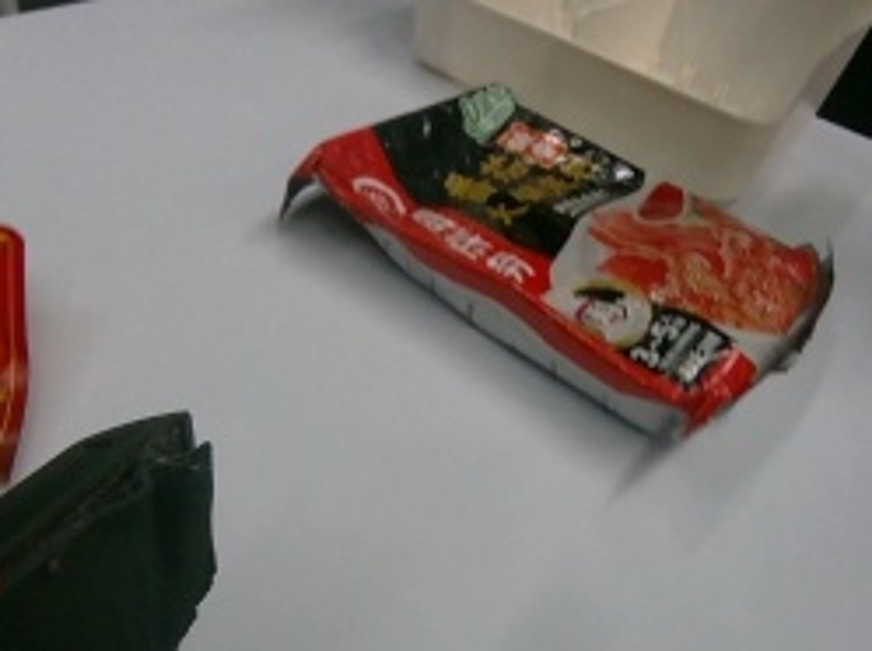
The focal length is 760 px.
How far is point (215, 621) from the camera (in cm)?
19.2
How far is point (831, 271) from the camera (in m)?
0.310
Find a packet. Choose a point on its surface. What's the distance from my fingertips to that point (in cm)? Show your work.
Where the fingertips would meet: at (563, 464), depth ≈ 11.2 cm
Packet: at (646, 295), depth ≈ 27.1 cm
Ahead = object depth − fingertip depth = 27.1 − 11.2 = 15.9 cm
Right of the fingertips ≈ 4.5 cm
Down from the fingertips ≈ -5.1 cm
Straight-line distance = √(ahead² + right² + down²) = √(15.9² + 4.5² + (-5.1)²) = 17.3 cm
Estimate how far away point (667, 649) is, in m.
0.212
